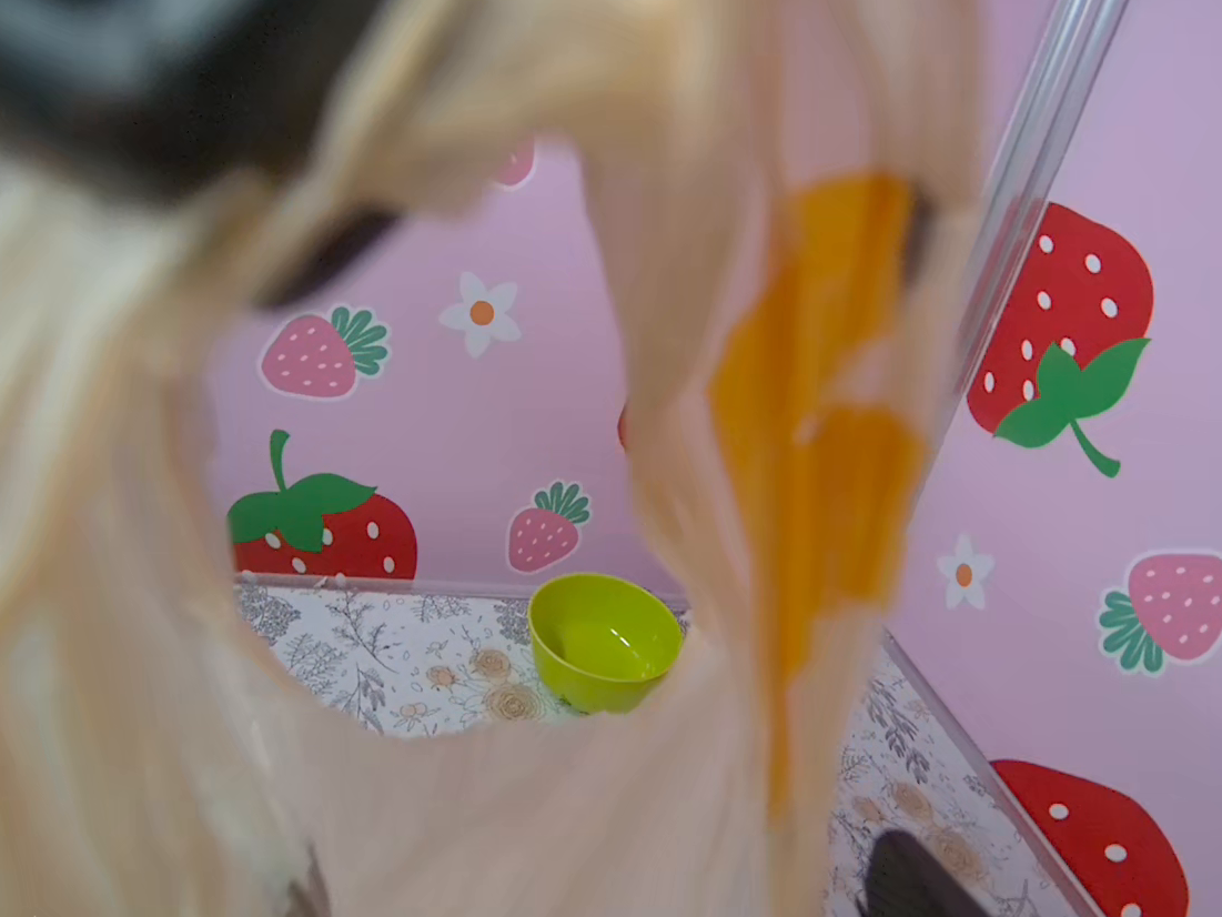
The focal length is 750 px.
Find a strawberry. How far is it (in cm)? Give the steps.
Pixel: (1068, 340)
Endpoints: (1004, 311), (1137, 361)
Apparent size = sqrt((1137 - 1004)^2 + (361 - 311)^2) = 142 px
Actual size ≈ 11.2 cm
Distance from the camera = focal length * actual size / apparent size = 750 * 11.2 / 142 = 59.2 cm
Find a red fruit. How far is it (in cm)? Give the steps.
Pixel: (1106, 835)
Endpoints: (1073, 871), (1148, 814)
Apparent size = sqrt((1148 - 1073)^2 + (871 - 814)^2) = 94 px
Actual size ≈ 6.6 cm
Distance from the camera = focal length * actual size / apparent size = 750 * 6.6 / 94 = 52.7 cm
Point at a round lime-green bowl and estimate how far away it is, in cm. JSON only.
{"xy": [602, 626], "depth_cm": 58.9}
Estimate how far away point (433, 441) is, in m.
0.623
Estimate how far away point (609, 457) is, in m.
0.659
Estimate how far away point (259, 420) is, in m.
0.587
